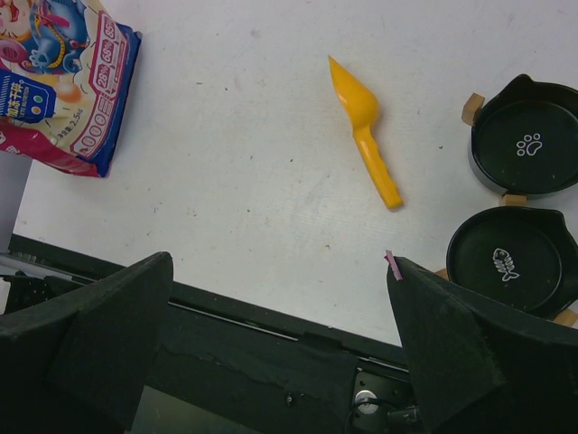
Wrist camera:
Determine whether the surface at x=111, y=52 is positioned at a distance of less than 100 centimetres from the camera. Yes
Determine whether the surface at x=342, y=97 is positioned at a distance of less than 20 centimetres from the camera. No
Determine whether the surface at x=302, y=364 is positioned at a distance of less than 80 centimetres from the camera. Yes
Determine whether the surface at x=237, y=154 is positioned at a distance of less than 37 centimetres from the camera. No
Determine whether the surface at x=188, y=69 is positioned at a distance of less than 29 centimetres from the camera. No
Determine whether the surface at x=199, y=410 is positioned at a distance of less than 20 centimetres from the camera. No
